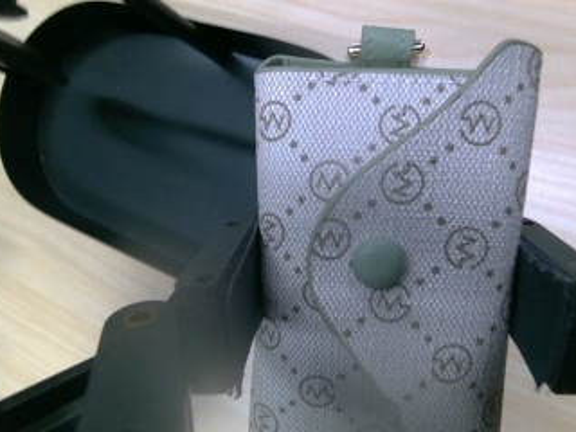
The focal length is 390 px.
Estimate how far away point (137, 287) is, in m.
0.272
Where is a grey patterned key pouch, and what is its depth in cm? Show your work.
Location: (395, 141)
Opposite edges: (261, 228), (518, 232)
Span in the image = √((518 − 261)² + (232 − 228)²) = 257 px
Actual span ≈ 5.1 cm
Depth = focal length × actual span ÷ span in the image = 390 × 5.1 ÷ 257 = 7.7 cm
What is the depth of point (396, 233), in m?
0.074
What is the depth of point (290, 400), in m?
0.083
